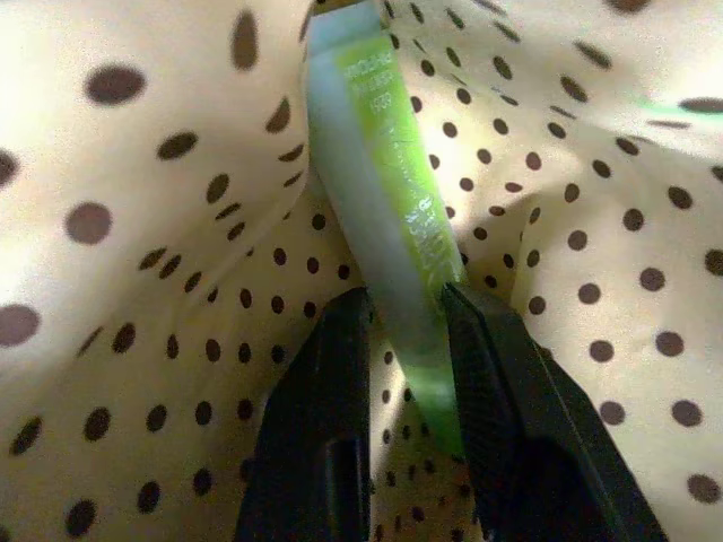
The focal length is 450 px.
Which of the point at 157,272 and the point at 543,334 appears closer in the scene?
the point at 157,272

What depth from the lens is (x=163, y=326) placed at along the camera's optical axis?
7.5 cm

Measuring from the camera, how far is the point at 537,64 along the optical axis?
0.075 m

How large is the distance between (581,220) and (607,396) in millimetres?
38

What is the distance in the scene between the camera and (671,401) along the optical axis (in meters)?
0.082

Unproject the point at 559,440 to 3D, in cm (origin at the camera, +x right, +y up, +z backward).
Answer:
(2.8, -2.3, -6.0)

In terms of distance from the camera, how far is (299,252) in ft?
0.332

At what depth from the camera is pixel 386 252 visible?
3.88 inches

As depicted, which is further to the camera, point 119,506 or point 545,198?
point 545,198

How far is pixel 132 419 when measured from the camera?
0.219 feet

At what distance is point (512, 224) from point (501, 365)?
54mm

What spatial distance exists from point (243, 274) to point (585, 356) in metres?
0.073

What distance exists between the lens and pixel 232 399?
0.085 meters

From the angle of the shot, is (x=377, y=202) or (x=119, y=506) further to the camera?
(x=377, y=202)

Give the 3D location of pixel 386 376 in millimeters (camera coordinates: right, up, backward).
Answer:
(8, -26, -109)

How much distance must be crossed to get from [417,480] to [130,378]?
7.2cm

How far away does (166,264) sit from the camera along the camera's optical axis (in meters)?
0.068

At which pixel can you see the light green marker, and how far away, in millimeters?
(390, 192), 94 millimeters
